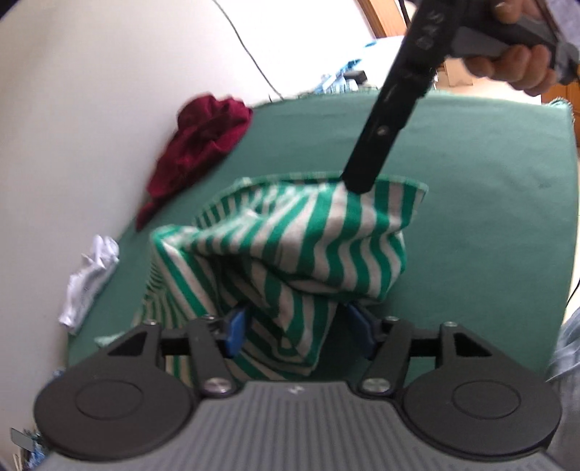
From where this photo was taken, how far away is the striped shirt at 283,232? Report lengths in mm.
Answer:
129
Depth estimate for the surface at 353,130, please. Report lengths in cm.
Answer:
33.2
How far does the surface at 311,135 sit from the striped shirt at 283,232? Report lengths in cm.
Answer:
29.4
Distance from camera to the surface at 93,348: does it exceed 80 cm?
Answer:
no
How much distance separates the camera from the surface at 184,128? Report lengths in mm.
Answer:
590
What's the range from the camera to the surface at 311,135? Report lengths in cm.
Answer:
38.1
